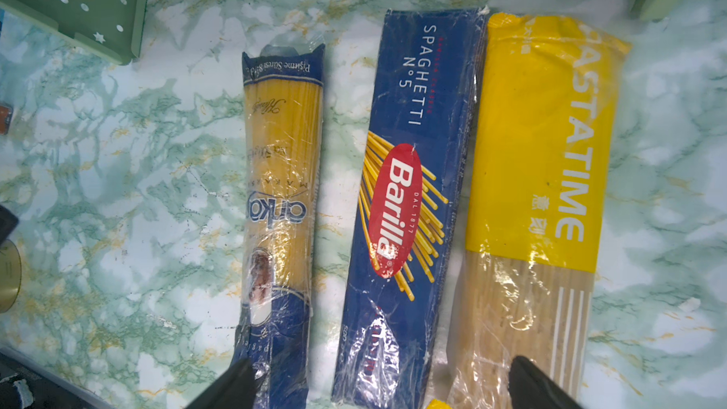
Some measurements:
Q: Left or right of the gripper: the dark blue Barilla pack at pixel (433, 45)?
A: right
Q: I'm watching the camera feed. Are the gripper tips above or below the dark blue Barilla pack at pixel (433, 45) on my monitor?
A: below
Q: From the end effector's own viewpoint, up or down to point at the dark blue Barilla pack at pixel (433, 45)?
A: up
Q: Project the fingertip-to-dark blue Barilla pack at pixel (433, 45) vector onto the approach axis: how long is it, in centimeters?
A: roughly 15.2 cm
